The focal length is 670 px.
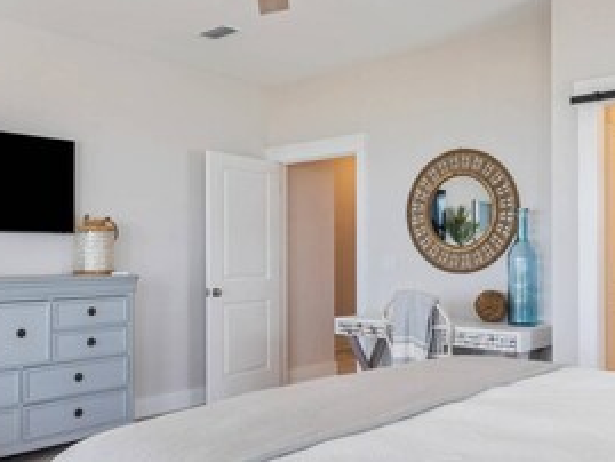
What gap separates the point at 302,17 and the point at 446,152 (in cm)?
137

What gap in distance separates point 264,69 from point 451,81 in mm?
1510

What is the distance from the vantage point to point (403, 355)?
408cm

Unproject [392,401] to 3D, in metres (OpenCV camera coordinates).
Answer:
(0.23, 0.47, 1.85)

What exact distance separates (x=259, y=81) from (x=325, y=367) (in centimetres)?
275

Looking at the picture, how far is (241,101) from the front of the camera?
5.72 metres

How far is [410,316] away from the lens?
410 centimetres

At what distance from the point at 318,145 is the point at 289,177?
0.69 meters

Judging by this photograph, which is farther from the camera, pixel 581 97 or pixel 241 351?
pixel 241 351

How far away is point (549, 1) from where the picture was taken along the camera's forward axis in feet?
12.8

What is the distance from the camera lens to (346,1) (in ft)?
13.0

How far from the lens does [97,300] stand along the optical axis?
415 centimetres

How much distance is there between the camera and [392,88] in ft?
16.6

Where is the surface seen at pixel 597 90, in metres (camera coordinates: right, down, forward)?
(1.52, -0.73, 3.58)

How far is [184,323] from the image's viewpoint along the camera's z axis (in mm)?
5242

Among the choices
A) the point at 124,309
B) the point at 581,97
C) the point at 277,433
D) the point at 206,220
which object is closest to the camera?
the point at 277,433

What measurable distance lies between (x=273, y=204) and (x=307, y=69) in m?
1.13

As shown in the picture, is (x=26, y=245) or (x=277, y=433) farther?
(x=26, y=245)

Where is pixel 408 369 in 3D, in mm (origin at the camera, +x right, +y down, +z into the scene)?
(353, 487, 2348)

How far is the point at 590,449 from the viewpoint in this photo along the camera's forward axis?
4.78 feet

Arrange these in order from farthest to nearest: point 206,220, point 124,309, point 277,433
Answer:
point 206,220 → point 124,309 → point 277,433

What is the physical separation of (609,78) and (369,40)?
5.51ft

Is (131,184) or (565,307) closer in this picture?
(565,307)
